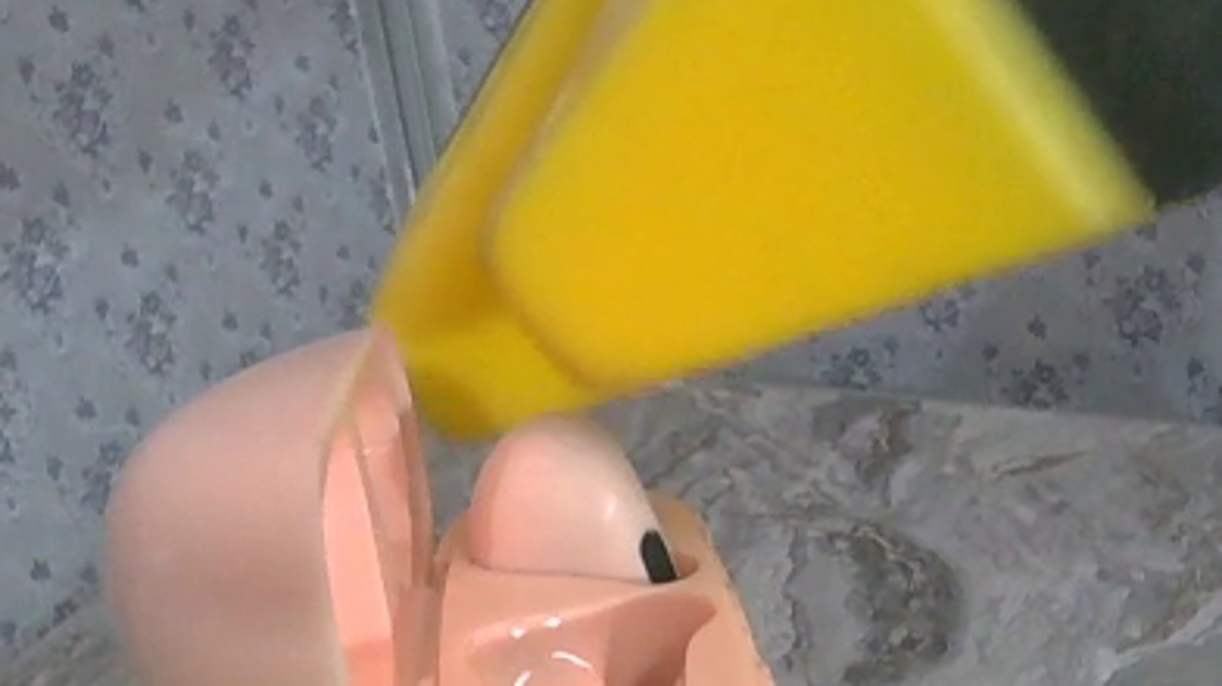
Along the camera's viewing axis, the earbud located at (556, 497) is 8.5 centimeters out.
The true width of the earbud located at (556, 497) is 1.3 centimeters.
